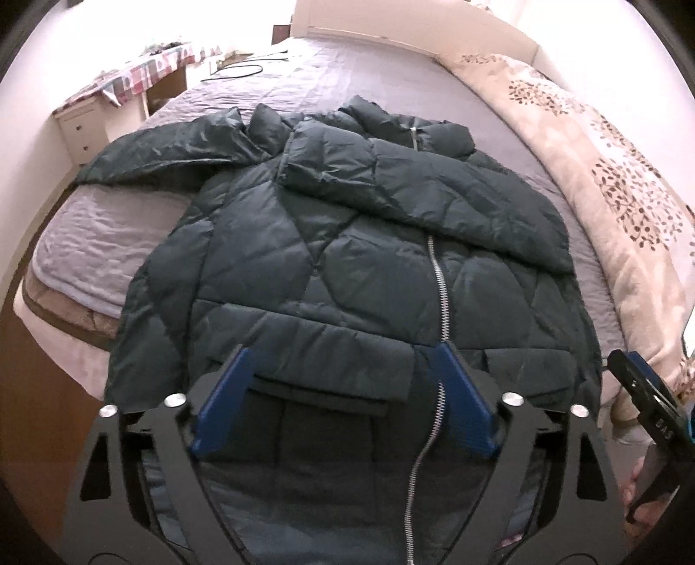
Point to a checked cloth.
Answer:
[130,83]

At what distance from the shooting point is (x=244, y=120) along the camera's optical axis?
0.38 m

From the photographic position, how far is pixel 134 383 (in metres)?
0.13

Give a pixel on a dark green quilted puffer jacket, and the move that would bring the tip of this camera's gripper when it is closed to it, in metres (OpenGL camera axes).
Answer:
(348, 270), offset (0.002, 0.040, -0.072)

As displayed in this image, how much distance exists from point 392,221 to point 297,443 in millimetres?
210

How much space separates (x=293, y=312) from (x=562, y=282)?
339 mm

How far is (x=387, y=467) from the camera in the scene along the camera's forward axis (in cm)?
14.5

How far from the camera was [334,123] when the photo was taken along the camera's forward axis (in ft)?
1.08

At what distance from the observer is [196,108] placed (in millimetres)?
406

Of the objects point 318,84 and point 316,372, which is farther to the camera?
point 318,84

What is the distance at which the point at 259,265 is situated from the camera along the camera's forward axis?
190 millimetres

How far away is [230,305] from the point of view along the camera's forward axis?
17.1 cm

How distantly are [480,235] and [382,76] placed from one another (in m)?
0.73

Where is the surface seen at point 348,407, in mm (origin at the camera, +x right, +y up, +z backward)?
(2, -84, -156)

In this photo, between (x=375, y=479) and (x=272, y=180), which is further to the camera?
(x=272, y=180)

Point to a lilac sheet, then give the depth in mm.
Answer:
[330, 83], 544 mm

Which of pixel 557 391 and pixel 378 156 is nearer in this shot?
pixel 557 391

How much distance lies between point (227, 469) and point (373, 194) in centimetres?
26.2

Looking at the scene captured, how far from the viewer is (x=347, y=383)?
0.16 metres

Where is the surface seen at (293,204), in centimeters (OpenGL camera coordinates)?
(-4.7, 6.5, -22.8)

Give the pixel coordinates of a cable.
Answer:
(243, 70)
